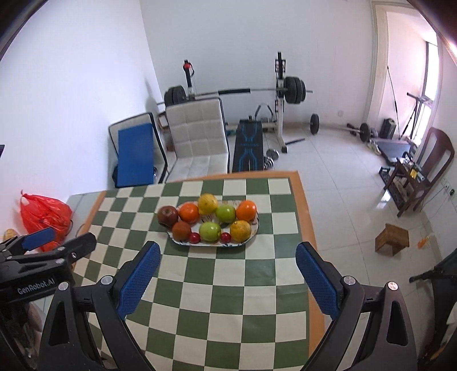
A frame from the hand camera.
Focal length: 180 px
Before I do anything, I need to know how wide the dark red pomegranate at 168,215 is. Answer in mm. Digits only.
64

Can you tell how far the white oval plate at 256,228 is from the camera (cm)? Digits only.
48.0

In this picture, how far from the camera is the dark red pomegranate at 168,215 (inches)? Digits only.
18.9

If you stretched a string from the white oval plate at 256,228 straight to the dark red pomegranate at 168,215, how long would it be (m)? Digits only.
0.251

